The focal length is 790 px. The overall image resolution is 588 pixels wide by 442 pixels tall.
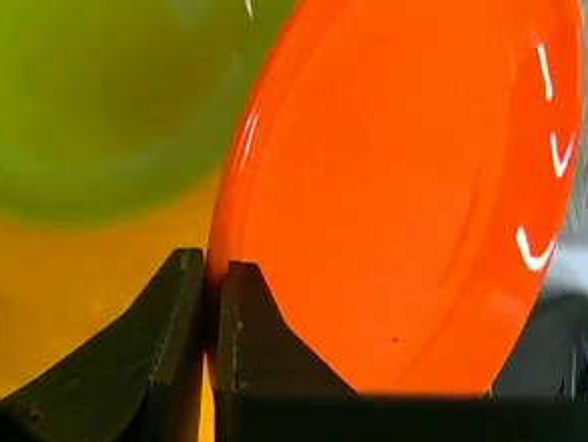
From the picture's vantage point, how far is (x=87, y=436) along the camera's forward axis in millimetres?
65

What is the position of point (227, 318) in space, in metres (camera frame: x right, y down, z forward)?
(-0.009, 0.013, 0.109)

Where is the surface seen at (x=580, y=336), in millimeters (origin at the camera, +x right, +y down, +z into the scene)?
(172, 69, 488)

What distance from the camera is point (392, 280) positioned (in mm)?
197

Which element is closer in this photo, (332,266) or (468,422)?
(468,422)

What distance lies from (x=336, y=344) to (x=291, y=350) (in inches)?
3.62

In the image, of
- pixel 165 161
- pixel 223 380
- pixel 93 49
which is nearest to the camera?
pixel 223 380

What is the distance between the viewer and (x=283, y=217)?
0.540ft

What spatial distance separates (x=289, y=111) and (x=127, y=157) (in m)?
0.109

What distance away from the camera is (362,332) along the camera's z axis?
0.636ft

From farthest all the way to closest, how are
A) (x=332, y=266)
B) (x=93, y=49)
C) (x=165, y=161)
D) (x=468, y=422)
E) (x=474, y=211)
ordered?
(x=165, y=161) → (x=93, y=49) → (x=474, y=211) → (x=332, y=266) → (x=468, y=422)

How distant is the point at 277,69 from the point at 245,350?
0.066 m

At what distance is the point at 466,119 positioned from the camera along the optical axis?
0.198m

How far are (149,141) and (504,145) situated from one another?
11.3 cm

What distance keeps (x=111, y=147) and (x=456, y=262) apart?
0.369 feet

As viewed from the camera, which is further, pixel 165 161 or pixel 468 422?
pixel 165 161

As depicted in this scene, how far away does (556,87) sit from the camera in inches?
8.58

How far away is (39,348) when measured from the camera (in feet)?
0.807

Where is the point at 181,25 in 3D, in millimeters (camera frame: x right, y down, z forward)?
(-37, -65, 257)

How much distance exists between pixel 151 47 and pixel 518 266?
131 mm

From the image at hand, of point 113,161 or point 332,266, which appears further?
point 113,161

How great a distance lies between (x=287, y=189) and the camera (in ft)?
0.536

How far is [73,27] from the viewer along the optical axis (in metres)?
0.230
